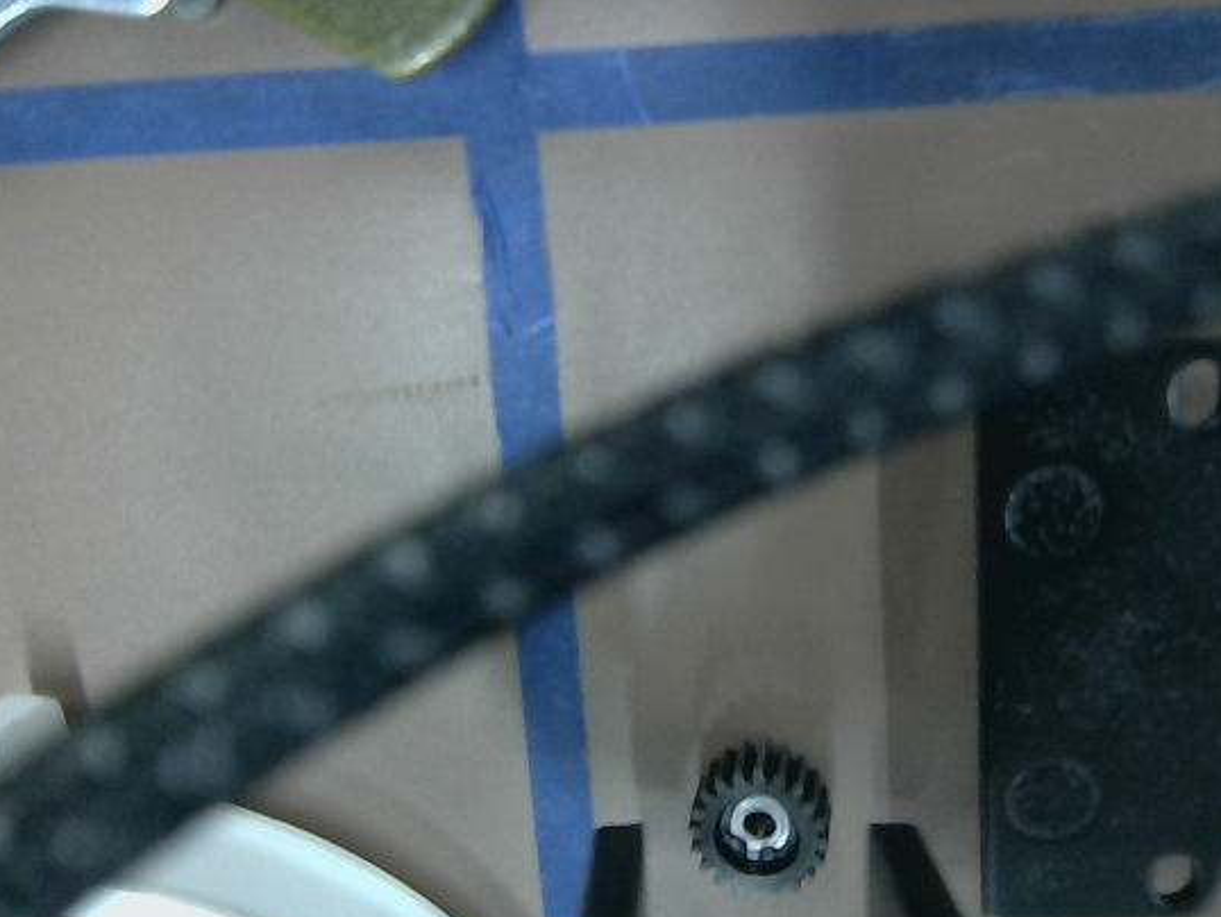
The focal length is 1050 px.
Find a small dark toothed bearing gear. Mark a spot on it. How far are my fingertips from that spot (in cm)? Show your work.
Where the fingertips would meet: pixel (755, 887), depth ≈ 16.0 cm
Small dark toothed bearing gear: pixel (761, 806), depth ≈ 16.5 cm
Forward = object depth - fingertip depth = 16.5 - 16.0 = 0.5 cm
Right of the fingertips ≈ 0.1 cm
Down from the fingertips ≈ -1.1 cm
Distance = √(forward² + right² + down²) = √(0.5² + 0.1² + (-1.1)²) = 1.2 cm
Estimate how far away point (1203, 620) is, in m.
0.149
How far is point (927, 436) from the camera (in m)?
0.153
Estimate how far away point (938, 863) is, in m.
0.174
